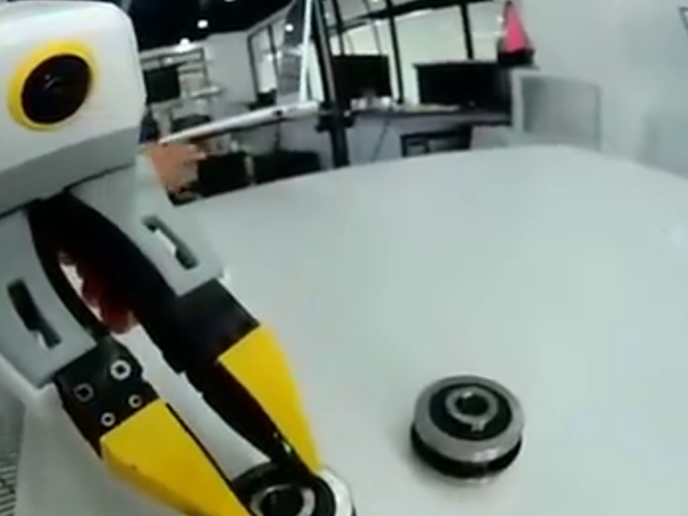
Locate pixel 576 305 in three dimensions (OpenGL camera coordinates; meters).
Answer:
(0.155, -0.026, -0.246)

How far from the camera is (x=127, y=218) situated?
129 millimetres

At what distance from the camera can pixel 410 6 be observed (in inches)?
131.63

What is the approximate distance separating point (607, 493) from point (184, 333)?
0.533ft

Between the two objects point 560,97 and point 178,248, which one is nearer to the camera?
point 178,248

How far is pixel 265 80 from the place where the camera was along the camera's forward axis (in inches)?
177.41

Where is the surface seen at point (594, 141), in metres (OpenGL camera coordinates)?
(1.051, 0.511, -1.476)

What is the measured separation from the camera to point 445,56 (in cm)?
330.1

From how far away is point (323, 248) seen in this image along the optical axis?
361mm

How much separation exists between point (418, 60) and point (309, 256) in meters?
3.763

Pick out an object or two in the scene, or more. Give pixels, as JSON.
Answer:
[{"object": "rubber ring", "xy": [341, 509]}]

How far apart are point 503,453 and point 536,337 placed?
0.107m

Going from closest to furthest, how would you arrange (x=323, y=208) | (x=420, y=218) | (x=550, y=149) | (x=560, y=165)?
1. (x=420, y=218)
2. (x=323, y=208)
3. (x=560, y=165)
4. (x=550, y=149)

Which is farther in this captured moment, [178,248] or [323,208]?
[323,208]

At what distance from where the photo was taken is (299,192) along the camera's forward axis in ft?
1.862

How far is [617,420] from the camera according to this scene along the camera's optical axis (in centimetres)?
14.9

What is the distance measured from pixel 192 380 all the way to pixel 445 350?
0.433ft

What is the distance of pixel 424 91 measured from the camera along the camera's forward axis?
3314 millimetres
